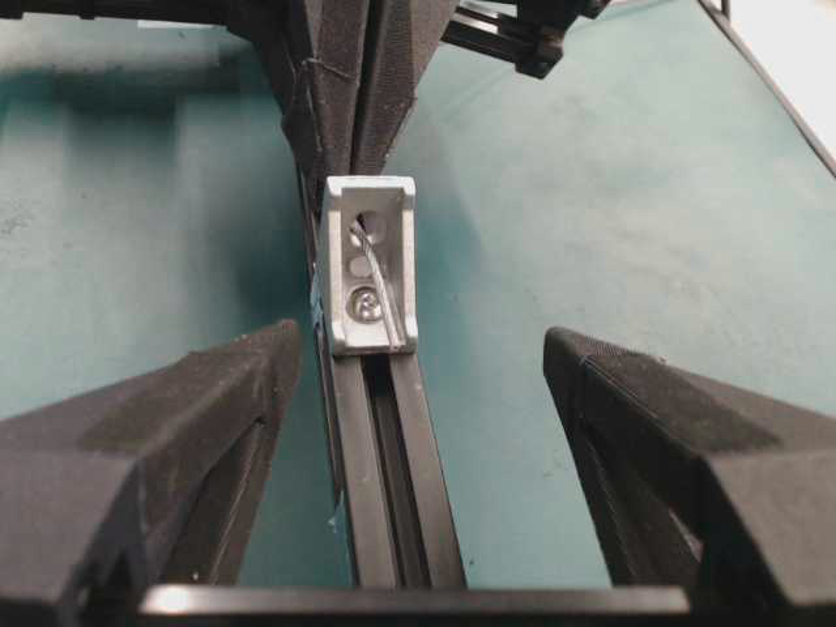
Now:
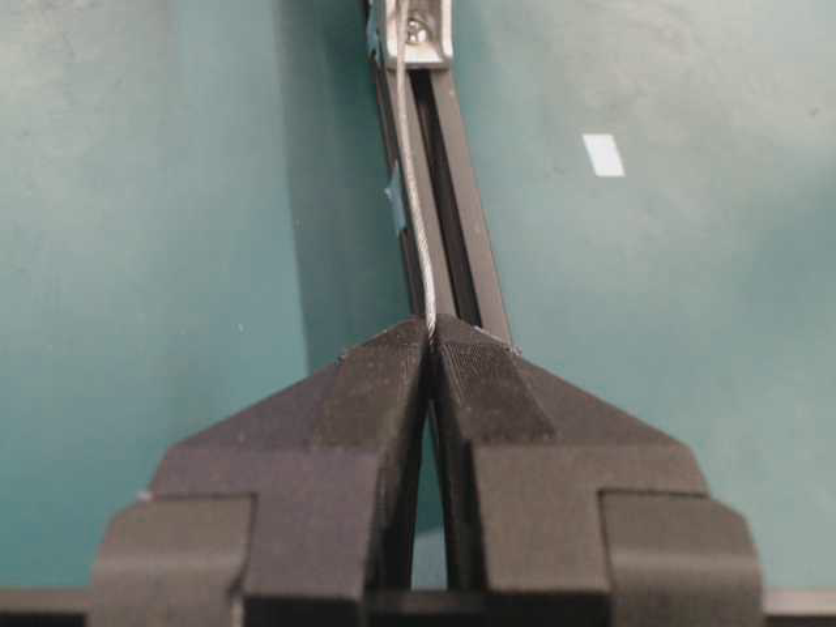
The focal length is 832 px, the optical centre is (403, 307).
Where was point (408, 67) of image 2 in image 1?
[359, 352]
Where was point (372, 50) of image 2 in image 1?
[316, 324]
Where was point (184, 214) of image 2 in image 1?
hidden
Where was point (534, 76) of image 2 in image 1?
[522, 339]
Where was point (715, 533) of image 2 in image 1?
moved
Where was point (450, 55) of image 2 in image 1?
[414, 336]
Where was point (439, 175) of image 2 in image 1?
[402, 511]
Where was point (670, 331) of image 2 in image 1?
out of view
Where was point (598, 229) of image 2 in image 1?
hidden
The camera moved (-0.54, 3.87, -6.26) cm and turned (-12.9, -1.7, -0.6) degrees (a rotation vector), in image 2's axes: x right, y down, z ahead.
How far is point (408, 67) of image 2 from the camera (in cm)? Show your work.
Same point in image 1: (359, 352)
Lens distortion: small
With the camera's turn undone = (359, 352) rotated by (12.9, 1.7, 0.6) degrees = (384, 163)
Disparity in y = 163 - 67 = 96 px
Pixels from centre = 163 - 307 = -144 px
Depth = (focal length * move down - pixels from centre * move ahead) / disparity = (832 * 3.87 - (-144) * (-6.26)) / 96 = (3219.84 - 901.44) / 96 = 2318.4 / 96 = 24.2 cm
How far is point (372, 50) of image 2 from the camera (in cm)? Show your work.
Same point in image 1: (316, 324)
Lens distortion: small
With the camera's turn undone = (316, 324) rotated by (12.9, 1.7, 0.6) degrees = (340, 134)
Disparity in y = 134 - 50 = 84 px
Pixels from centre = 134 - 307 = -173 px
Depth = (focal length * move down - pixels from centre * move ahead) / disparity = (832 * 3.87 - (-173) * (-6.26)) / 84 = (3219.84 - 1082.98) / 84 = 2136.86 / 84 = 25.4 cm
